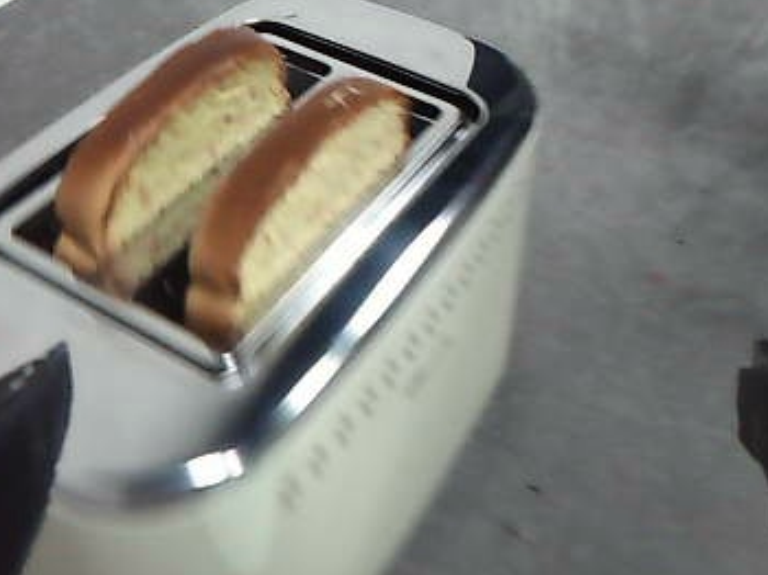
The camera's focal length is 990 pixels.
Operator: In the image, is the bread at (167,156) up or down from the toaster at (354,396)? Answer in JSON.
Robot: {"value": "up"}
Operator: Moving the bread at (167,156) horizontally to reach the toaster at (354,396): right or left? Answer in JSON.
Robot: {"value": "right"}
